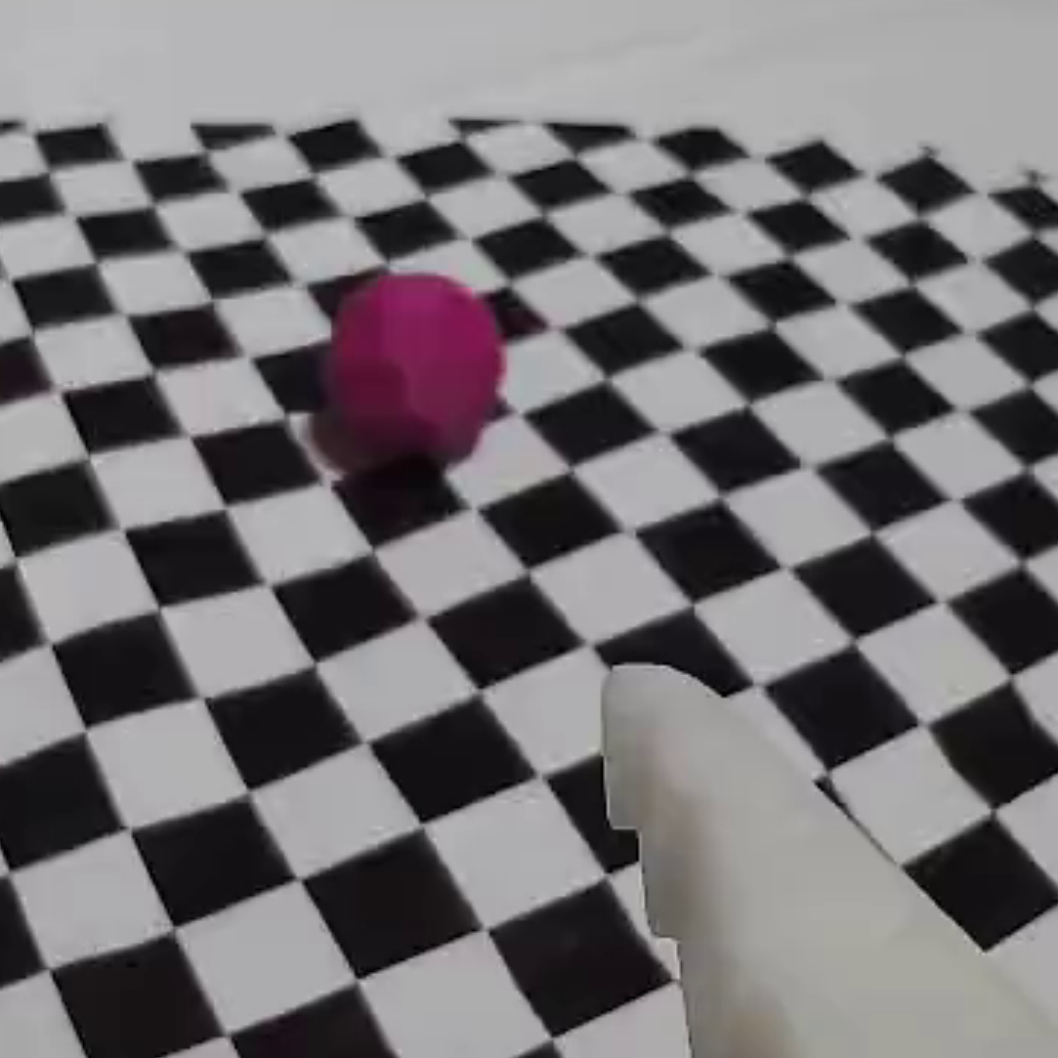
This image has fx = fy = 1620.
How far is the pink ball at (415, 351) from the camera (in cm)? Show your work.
True size: about 3.2 cm
Edges: (410, 451), (419, 272)
Size in pixels = sqrt((419 - 410)^2 + (451 - 272)^2) = 179 px
Distance = focal length * true size / size in pixels = 1620 * 3.2 / 179 = 29.0 cm
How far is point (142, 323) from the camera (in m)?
0.327
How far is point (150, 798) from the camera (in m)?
0.239
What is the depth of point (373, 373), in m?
0.284
